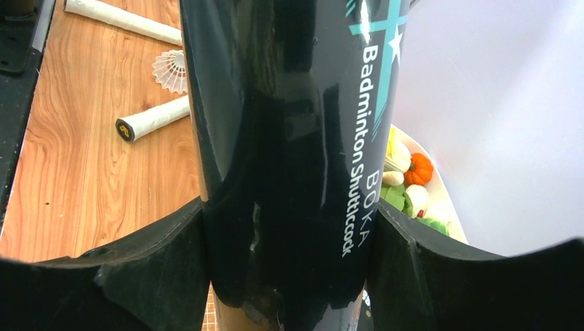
> How far is the spot at [347, 285] located from the tube at [289, 103]?
Just about 70mm.
> Give me the depth of the tube at [289, 103].
About 72mm.
> Which is the more distant of the spot at [46, 58] and the spot at [270, 137]?
Farther: the spot at [46, 58]
> Tell me whether the spot at [347, 285] is closer to the camera than the spot at [317, 45].
No.
> Find the distance between the spot at [231, 17] and the camera.
Approximately 68mm.
> Work out how far the spot at [40, 116] is from the camera's viewpoint.
I'd estimate 313mm.
> Give an estimate of the distance between the spot at [382, 32] and the spot at [317, 45].
My estimate is 18mm.
> Need depth of the spot at [382, 32] from the camera.
73mm, roughly.
